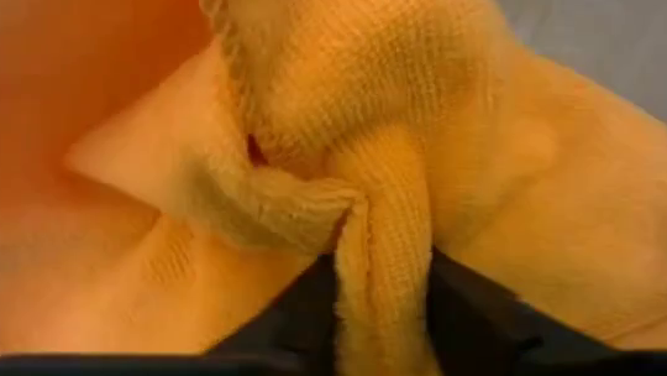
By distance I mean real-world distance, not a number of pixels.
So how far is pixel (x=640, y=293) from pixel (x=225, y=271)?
11.0 cm
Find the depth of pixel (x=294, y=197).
8.9 cm
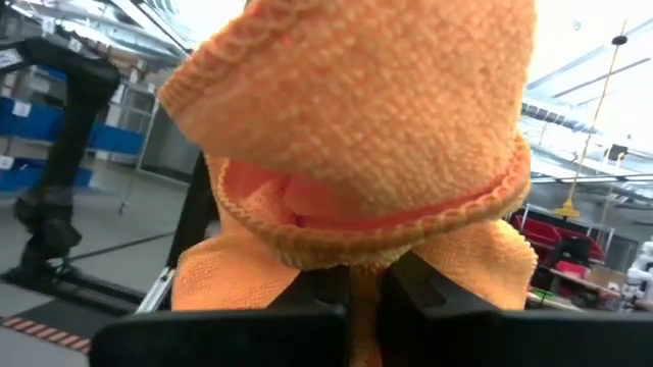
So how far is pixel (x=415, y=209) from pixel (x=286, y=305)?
3.5 cm
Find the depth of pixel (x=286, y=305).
5.9 cm
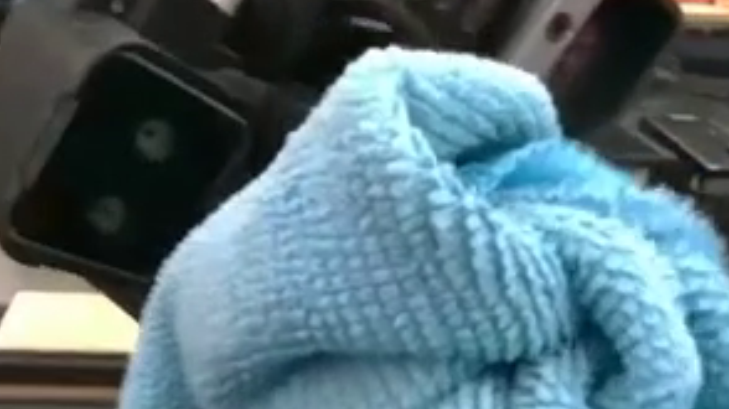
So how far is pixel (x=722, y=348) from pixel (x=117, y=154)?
11.5 cm
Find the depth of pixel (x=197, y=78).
16.3 cm
